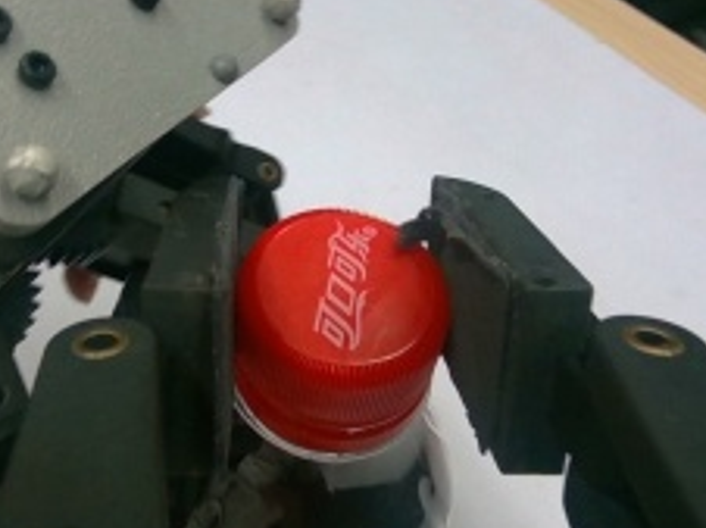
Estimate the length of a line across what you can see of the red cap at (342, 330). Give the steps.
True span ≈ 4.0 cm
Endpoints: (342, 210), (342, 454)
Span in the image = 454 − 210 = 244 px
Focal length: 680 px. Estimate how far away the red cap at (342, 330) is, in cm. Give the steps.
Depth = focal length × true span ÷ span in the image = 680 × 4.0 ÷ 244 = 11.1 cm
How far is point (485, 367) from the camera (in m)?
0.10
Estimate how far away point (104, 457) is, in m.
0.06
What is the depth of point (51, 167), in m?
0.07
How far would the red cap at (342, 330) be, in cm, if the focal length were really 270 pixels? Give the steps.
Depth = focal length × true span ÷ span in the image = 270 × 4.0 ÷ 244 = 4.4 cm
